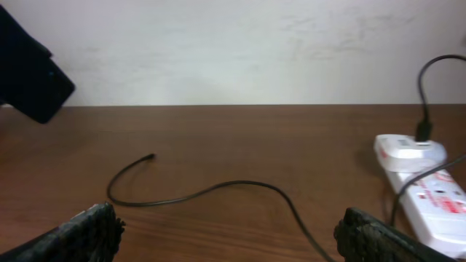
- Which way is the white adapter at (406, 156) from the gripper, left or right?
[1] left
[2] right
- 2
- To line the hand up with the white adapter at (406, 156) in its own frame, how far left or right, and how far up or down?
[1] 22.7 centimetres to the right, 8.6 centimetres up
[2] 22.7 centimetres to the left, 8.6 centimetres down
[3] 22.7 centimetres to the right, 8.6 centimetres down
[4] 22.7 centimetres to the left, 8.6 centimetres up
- 3
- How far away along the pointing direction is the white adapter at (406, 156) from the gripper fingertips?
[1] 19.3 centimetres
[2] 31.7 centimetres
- 1
